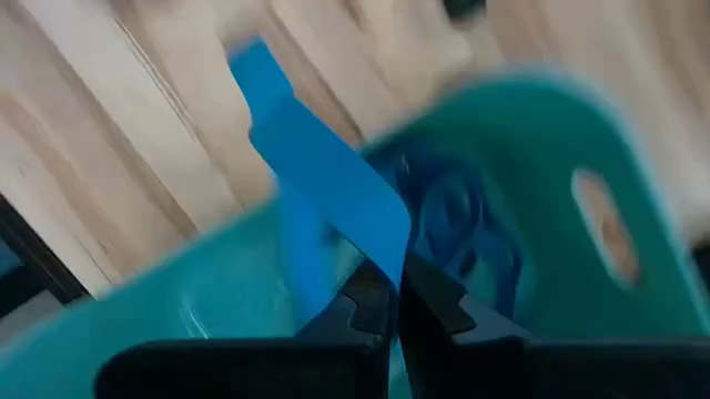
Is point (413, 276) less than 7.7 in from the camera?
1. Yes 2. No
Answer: 1.
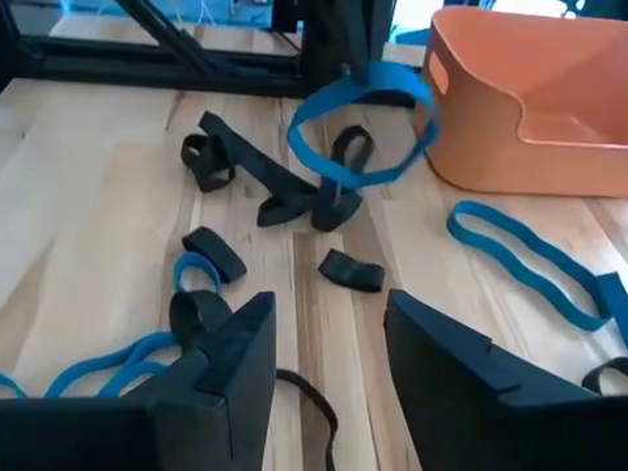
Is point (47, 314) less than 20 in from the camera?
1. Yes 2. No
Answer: 1.
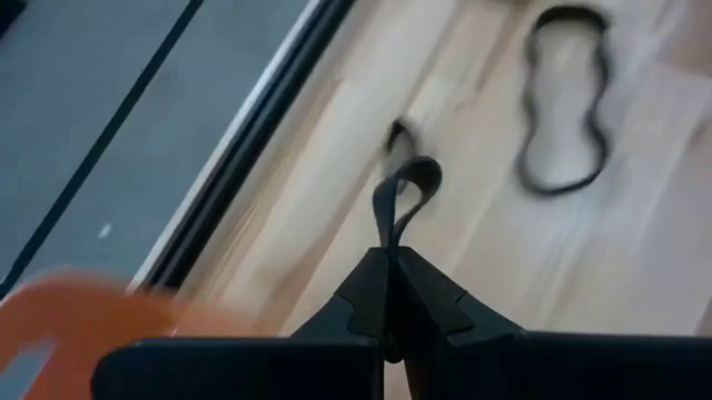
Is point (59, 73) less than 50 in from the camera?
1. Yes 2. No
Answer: 2.
